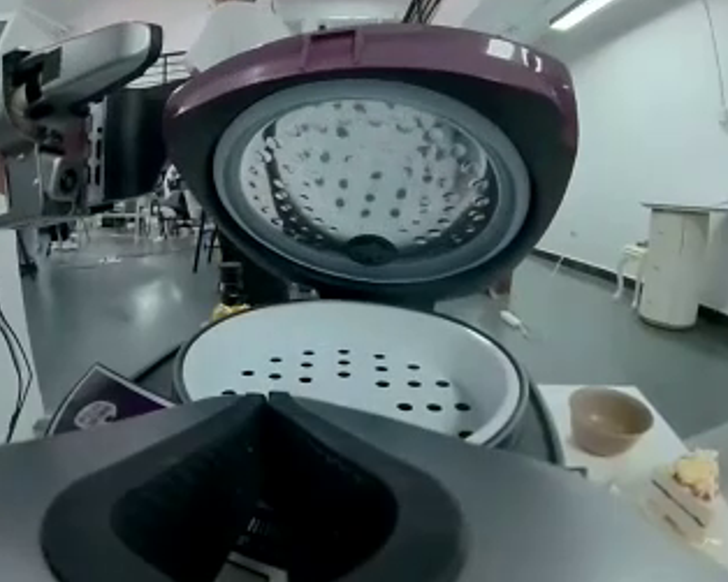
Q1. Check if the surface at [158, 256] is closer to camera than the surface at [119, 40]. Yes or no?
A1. no

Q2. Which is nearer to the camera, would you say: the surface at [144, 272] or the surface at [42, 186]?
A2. the surface at [42, 186]

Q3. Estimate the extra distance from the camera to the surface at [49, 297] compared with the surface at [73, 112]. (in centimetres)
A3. about 202.5 centimeters

